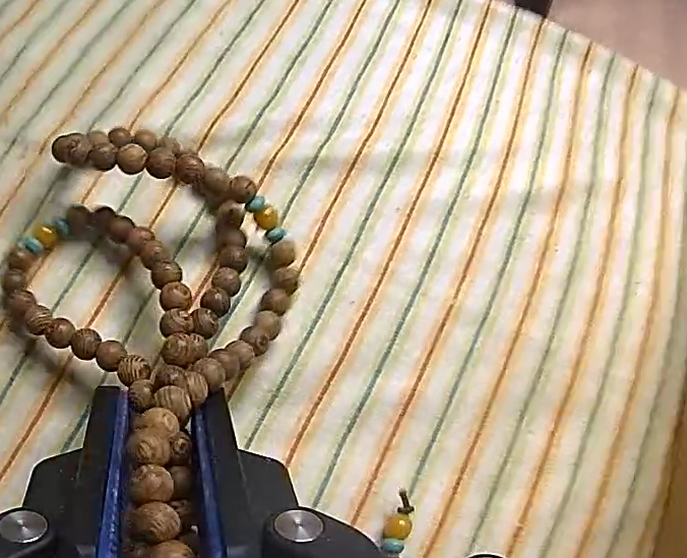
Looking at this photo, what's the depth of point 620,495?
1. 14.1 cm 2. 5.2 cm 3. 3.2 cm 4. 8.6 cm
1. 14.1 cm
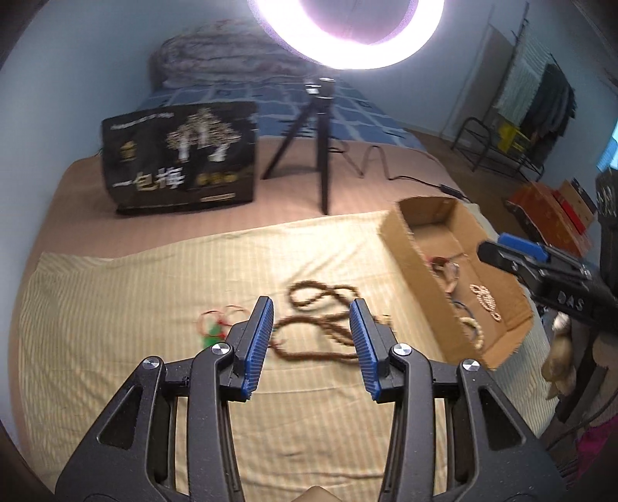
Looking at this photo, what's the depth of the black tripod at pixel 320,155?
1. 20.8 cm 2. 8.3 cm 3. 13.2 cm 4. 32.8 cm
4. 32.8 cm
